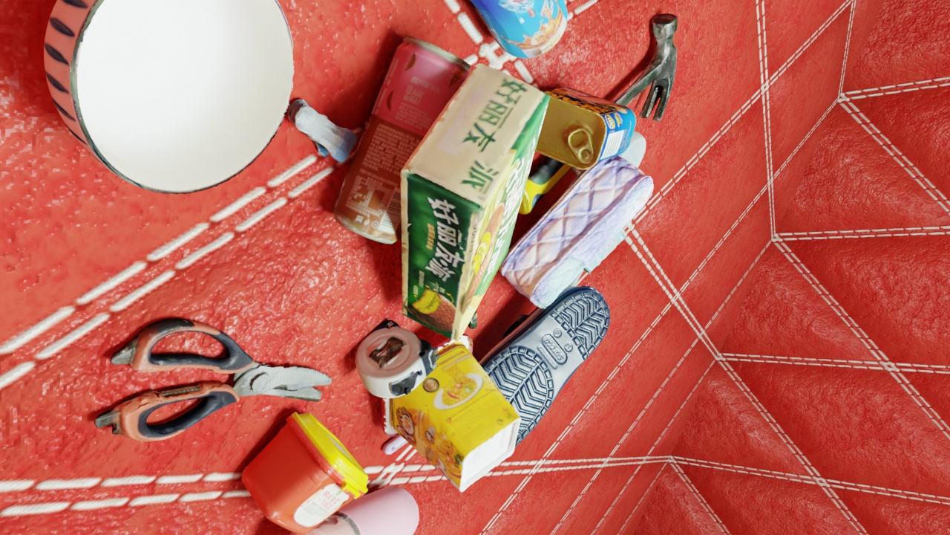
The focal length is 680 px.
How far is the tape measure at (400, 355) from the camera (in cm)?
64.0
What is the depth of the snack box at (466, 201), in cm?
55.8
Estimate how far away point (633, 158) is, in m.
0.863
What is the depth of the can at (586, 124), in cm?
68.8
